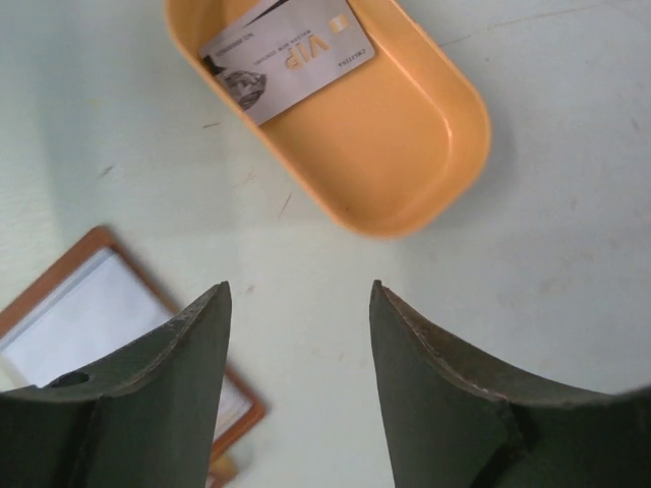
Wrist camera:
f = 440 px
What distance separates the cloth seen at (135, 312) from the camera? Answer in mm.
no cloth visible
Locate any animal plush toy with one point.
not in the image
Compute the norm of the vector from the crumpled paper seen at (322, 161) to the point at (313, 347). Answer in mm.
no crumpled paper visible
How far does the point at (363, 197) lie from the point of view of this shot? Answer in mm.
274 millimetres
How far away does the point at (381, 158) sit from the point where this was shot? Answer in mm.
274 millimetres
